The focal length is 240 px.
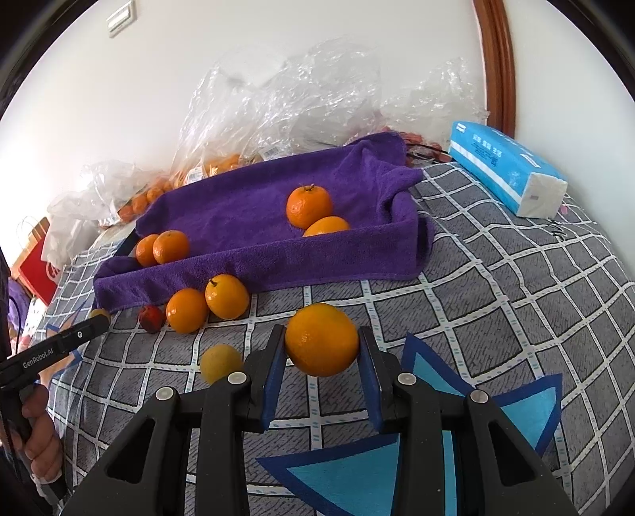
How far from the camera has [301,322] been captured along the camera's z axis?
103 mm

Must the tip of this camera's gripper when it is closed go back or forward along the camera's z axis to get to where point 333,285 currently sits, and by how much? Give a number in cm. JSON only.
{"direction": "forward", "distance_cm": 4.7}

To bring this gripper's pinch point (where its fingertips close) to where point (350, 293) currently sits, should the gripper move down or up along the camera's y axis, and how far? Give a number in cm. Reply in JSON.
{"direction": "up", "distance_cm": 2.1}

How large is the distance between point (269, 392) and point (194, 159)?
0.454m

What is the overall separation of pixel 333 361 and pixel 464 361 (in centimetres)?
7.9

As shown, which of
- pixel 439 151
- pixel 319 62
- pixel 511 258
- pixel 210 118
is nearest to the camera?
pixel 511 258

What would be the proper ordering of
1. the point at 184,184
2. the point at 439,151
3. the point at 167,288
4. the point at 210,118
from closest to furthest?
1. the point at 167,288
2. the point at 439,151
3. the point at 210,118
4. the point at 184,184

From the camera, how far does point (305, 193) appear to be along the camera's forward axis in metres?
0.209

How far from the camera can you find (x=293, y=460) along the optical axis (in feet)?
0.300

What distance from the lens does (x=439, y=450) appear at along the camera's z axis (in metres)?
0.044

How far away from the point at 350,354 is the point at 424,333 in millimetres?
60

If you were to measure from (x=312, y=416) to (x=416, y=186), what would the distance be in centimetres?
25.7

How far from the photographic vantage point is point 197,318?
0.523 ft

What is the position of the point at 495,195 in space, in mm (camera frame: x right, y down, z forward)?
(194, -84, 214)

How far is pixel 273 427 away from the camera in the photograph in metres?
0.108

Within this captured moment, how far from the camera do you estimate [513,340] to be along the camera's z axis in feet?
0.344

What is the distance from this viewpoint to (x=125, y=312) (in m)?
0.191

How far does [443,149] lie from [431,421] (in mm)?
406

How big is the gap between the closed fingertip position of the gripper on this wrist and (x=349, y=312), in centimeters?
3.3

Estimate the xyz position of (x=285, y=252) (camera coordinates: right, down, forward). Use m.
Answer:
(-0.025, -0.012, 0.166)

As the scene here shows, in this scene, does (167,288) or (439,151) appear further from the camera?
(439,151)

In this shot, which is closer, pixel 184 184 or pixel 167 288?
pixel 167 288

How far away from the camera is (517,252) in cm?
15.0

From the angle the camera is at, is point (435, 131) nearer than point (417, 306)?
No

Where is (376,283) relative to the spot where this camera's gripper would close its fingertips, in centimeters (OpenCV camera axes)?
(3.7, -2.7, 4.1)

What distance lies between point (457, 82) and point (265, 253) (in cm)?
42.7

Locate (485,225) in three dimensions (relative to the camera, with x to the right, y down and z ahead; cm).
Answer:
(14.5, -4.0, 18.1)
